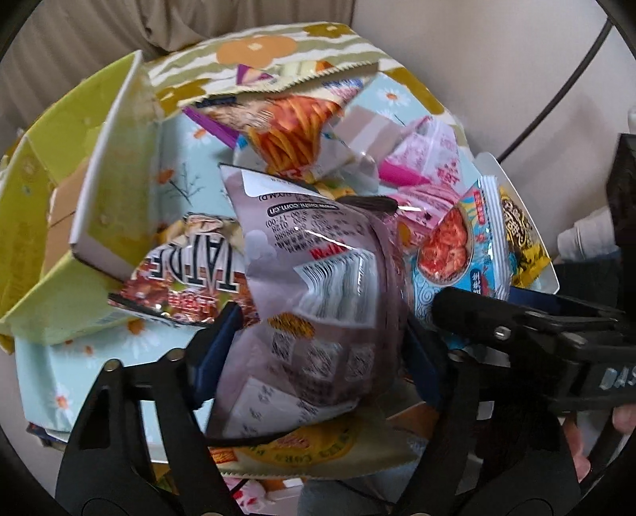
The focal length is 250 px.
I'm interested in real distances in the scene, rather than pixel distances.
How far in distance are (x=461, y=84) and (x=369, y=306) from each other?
35.62 inches

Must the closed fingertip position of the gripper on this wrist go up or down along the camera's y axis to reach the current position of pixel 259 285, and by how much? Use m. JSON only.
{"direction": "up", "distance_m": 0.021}

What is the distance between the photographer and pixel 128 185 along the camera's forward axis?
16.6cm

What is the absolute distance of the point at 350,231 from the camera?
0.083m

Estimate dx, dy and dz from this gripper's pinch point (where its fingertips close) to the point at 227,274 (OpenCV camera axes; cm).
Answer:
(-5.3, -1.8, 0.5)

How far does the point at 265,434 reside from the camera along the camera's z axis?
6.6 centimetres

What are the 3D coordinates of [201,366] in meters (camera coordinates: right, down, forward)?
(-0.037, 0.039, 0.065)

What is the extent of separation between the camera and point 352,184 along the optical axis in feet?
0.735

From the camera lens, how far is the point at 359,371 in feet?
0.252

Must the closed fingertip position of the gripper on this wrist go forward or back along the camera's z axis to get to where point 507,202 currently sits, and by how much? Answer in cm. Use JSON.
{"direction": "forward", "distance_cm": 7.4}

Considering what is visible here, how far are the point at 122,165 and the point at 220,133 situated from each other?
0.100 metres

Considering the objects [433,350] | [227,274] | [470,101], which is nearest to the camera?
[433,350]

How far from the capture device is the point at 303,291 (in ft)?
0.258

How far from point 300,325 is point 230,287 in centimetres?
7.4

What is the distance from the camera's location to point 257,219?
0.270 feet

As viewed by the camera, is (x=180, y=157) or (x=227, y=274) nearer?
(x=227, y=274)

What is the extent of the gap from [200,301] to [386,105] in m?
0.363

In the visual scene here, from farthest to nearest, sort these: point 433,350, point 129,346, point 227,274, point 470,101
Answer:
point 470,101 > point 129,346 > point 227,274 > point 433,350

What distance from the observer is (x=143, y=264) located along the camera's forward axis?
13.2 centimetres

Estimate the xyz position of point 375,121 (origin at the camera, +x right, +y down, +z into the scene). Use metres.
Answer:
(0.068, -0.147, 0.255)

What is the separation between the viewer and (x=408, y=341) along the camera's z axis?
84 mm

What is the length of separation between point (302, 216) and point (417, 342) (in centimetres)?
6.1

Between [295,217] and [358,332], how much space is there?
0.044 meters

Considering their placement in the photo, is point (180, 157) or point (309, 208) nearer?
point (309, 208)

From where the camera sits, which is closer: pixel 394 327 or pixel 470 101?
pixel 394 327

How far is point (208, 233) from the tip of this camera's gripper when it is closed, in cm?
8.1

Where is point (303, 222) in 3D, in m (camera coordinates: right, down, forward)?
(-0.005, -0.008, 0.081)
